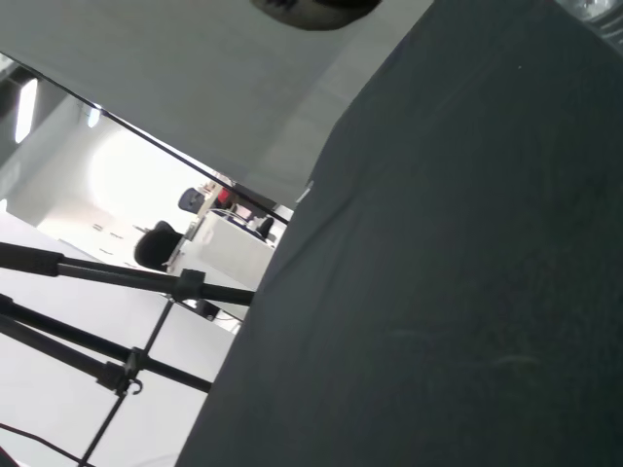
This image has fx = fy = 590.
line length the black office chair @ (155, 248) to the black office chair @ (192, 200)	3.554 meters
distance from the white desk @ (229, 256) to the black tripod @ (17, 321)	1.766 meters
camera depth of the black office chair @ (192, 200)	6.904 meters
